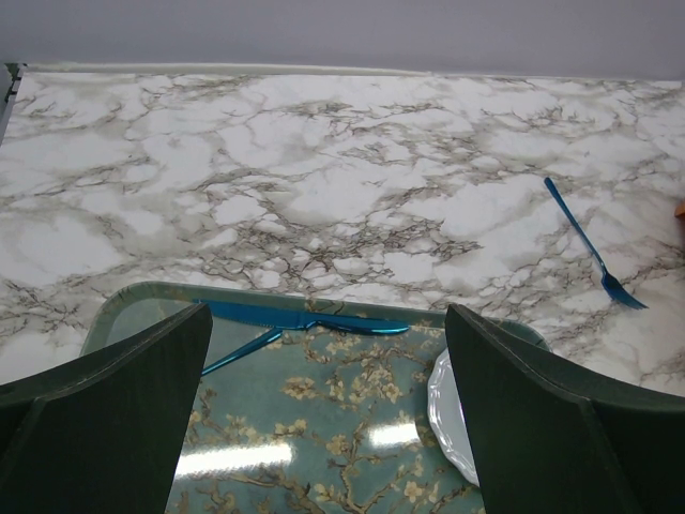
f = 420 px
Going by depth from the camera, is the spot at pixel (x=230, y=417) the nearer one relative to the spot at pixel (x=54, y=20)?
yes

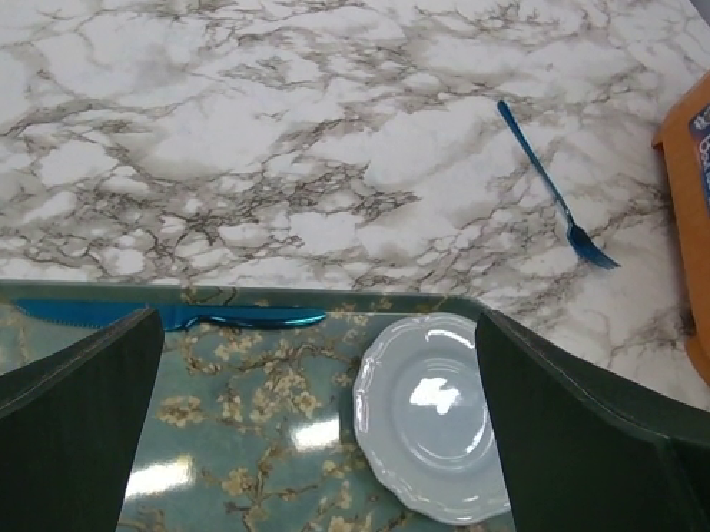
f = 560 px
Going by depth from the camera, is the spot at pixel (x=670, y=448) the nearer one relative to the spot at pixel (x=400, y=474)?
yes

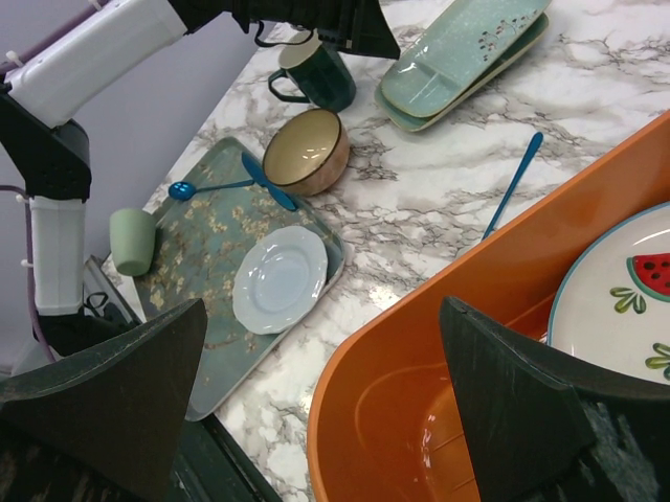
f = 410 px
Going by depth from the camera, is the spot at pixel (x=257, y=354) the nearer one relative to the spot at pixel (x=454, y=420)?
no

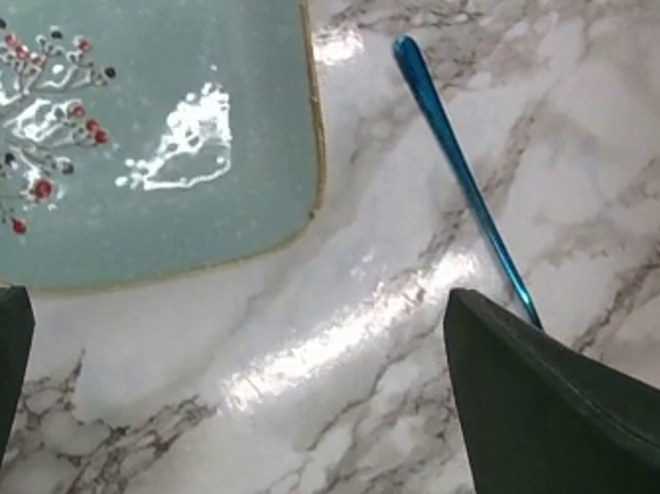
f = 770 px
Going by depth from the camera, is the spot at pixel (x=168, y=233) the nearer one relative to the spot at pixel (x=371, y=451)?
yes

